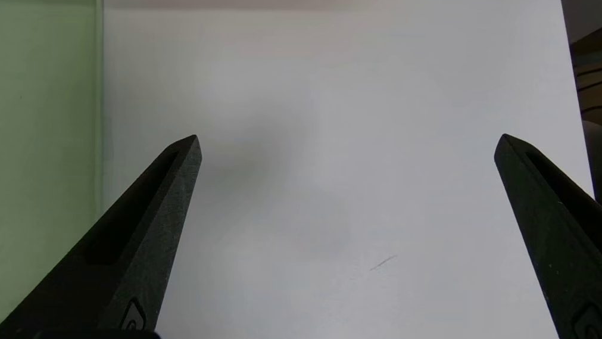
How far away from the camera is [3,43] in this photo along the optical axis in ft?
0.907

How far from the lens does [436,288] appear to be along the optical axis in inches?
11.66

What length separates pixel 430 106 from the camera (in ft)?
1.048

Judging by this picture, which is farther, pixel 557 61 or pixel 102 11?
pixel 557 61

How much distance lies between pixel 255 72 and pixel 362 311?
0.198 m

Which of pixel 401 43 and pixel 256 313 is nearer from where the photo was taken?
pixel 256 313

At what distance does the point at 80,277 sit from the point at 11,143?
10.04 inches

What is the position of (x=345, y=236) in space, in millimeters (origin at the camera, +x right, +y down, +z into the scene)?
(34, 50, 292)

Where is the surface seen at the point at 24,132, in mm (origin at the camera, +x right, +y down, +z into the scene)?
(-190, -26, 270)

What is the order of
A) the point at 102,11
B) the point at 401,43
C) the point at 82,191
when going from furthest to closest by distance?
the point at 401,43, the point at 102,11, the point at 82,191

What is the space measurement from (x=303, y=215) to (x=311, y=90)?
0.098 meters

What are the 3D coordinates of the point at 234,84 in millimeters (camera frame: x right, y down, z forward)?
(-51, -65, 299)

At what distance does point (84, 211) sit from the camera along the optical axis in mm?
268

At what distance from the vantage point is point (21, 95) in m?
0.273

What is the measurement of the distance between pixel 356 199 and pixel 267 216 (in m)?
0.070

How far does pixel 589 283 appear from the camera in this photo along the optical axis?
0.242 feet

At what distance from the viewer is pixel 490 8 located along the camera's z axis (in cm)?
34.4

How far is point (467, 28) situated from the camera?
337 mm

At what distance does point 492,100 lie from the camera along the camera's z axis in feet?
1.080

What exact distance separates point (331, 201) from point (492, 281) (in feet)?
0.478

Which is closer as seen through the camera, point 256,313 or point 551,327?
point 256,313

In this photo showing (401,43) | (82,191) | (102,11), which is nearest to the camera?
(82,191)

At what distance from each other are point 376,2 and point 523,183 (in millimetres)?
270
